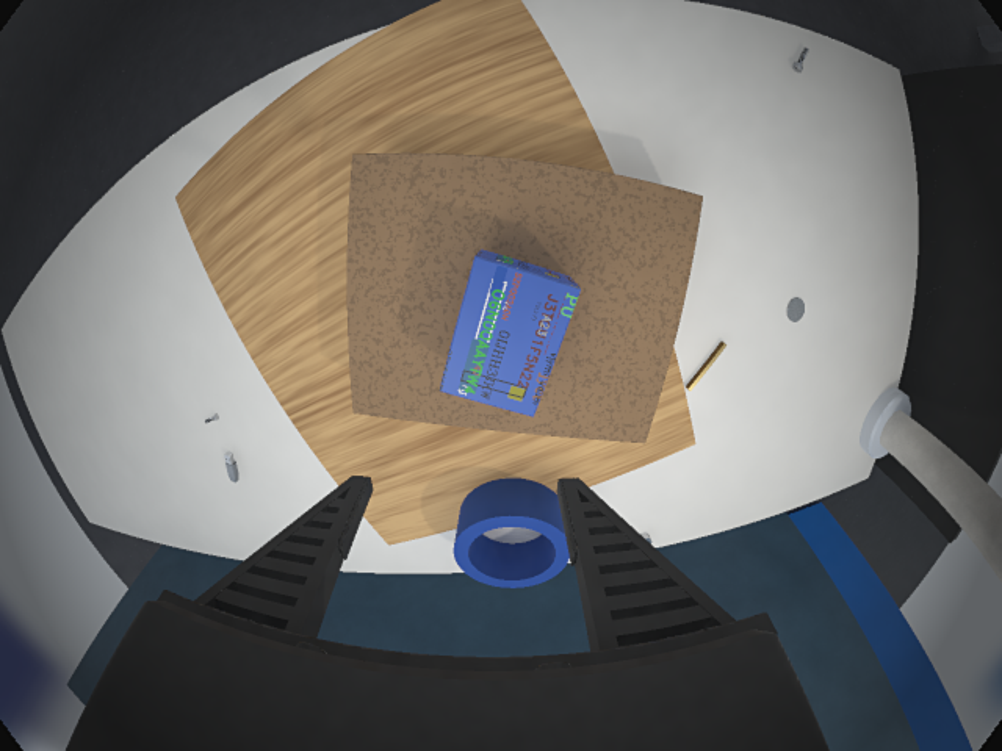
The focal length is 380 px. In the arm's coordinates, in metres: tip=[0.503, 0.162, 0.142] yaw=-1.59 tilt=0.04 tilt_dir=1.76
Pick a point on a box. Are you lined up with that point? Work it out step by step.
Box: at (508, 332)
Going straight down, the gripper lands at: (484, 363)
Gap right in the picture ~ 0.011 m
Gap up in the picture ~ 0.016 m
Picture right, in the arm's axes = (cos(yaw), sin(yaw)) = (cos(-1.59), sin(-1.59)) = (-0.019, -1.000)
Picture up, in the arm's axes = (-sin(yaw), cos(yaw)) = (1.000, -0.019)
Move = gap right * picture right + gap up * picture up = 0.011 * (-0.019, -1.000) + 0.016 * (1.000, -0.019) = (0.016, -0.011) m
Goal = tip + move = (0.503, 0.162) + (0.016, -0.011) = (0.519, 0.151) m
Length of the move = sqrt(0.016**2 + (-0.011)**2) = 0.019 m
Lined up (within 0.02 m)? 0.019 < 0.02, so yes
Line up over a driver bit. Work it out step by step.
Driver bit: at (706, 365)
Going straight down, the gripper lands at: (484, 363)
Gap right in the picture ~ 0.170 m
Gap up in the picture ~ -0.033 m
Picture right, in the arm's axes = (cos(yaw), sin(yaw)) = (cos(-1.59), sin(-1.59)) = (-0.019, -1.000)
Picture up, in the arm's axes = (-sin(yaw), cos(yaw)) = (1.000, -0.019)
Move = gap right * picture right + gap up * picture up = 0.170 * (-0.019, -1.000) + (-0.033) * (1.000, -0.019) = (-0.036, -0.169) m
Goal = tip + move = (0.503, 0.162) + (-0.036, -0.169) = (0.467, -0.007) m
Length of the move = sqrt((-0.036)**2 + (-0.169)**2) = 0.173 m
Lined up to begin with (within 0.02 m)? 0.173 >= 0.02, so no
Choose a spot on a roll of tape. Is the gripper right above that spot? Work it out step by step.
Roll of tape: at (511, 510)
Going straight down, the gripper lands at: (484, 363)
Gap right in the picture ~ 0.014 m
Gap up in the picture ~ -0.144 m
Picture right, in the arm's axes = (cos(yaw), sin(yaw)) = (cos(-1.59), sin(-1.59)) = (-0.019, -1.000)
Picture up, in the arm's axes = (-sin(yaw), cos(yaw)) = (1.000, -0.019)
Move = gap right * picture right + gap up * picture up = 0.014 * (-0.019, -1.000) + (-0.144) * (1.000, -0.019) = (-0.144, -0.011) m
Goal = tip + move = (0.503, 0.162) + (-0.144, -0.011) = (0.359, 0.151) m
Length of the move = sqrt((-0.144)**2 + (-0.011)**2) = 0.144 m
Lined up (within 0.02 m)? 0.144 >= 0.02, so no
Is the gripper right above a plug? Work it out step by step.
Plug: at (232, 467)
Going straight down, the gripper lands at: (484, 363)
Gap right in the picture ~ -0.286 m
Gap up in the picture ~ -0.155 m
Picture right, in the arm's axes = (cos(yaw), sin(yaw)) = (cos(-1.59), sin(-1.59)) = (-0.019, -1.000)
Picture up, in the arm's axes = (-sin(yaw), cos(yaw)) = (1.000, -0.019)
Move = gap right * picture right + gap up * picture up = -0.286 * (-0.019, -1.000) + (-0.155) * (1.000, -0.019) = (-0.150, 0.289) m
Goal = tip + move = (0.503, 0.162) + (-0.150, 0.289) = (0.353, 0.451) m
Length of the move = sqrt((-0.150)**2 + 0.289**2) = 0.326 m
Lined up (within 0.02 m)? 0.326 >= 0.02, so no
